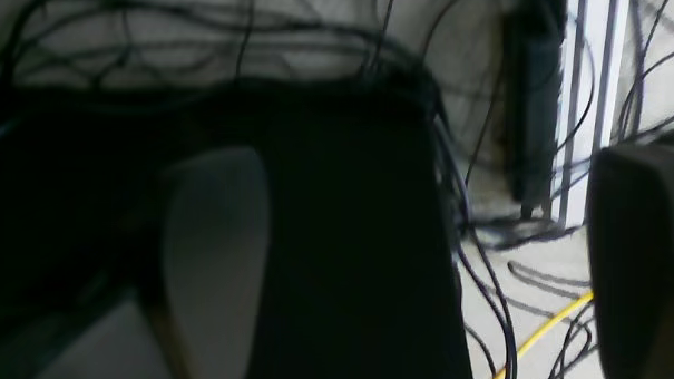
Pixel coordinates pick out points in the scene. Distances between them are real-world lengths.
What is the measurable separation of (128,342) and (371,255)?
333 mm

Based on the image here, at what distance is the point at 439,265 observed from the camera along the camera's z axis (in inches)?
15.61

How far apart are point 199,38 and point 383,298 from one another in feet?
1.336

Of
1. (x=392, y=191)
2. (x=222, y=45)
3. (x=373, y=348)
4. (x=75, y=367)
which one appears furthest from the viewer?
(x=222, y=45)

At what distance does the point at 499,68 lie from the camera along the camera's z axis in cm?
65.4

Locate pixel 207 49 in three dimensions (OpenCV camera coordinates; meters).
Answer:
(-0.131, -0.146, 0.679)

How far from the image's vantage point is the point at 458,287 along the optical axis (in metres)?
0.382

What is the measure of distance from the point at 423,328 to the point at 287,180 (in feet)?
0.644

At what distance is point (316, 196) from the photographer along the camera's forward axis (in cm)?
47.7

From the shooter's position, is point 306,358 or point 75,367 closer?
point 75,367

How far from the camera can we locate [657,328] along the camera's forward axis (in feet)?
0.246

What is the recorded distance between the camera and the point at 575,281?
77.5cm

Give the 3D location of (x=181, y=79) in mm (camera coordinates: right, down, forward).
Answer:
(-162, -116, 697)

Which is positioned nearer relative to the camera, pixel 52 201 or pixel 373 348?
pixel 373 348

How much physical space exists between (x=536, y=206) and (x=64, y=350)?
68.1cm

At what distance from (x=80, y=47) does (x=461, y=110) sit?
0.406 meters

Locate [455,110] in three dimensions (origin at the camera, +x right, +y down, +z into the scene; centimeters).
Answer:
(13.6, -9.0, 68.6)

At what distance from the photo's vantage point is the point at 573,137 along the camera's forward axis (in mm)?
642

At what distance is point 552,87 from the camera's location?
1.995 feet

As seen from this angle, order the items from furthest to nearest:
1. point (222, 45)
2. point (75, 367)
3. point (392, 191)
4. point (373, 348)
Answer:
point (222, 45), point (392, 191), point (373, 348), point (75, 367)

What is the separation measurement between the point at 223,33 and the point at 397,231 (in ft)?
1.122

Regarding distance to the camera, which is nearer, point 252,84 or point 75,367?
point 75,367

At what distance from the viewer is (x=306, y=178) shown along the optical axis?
0.500 m
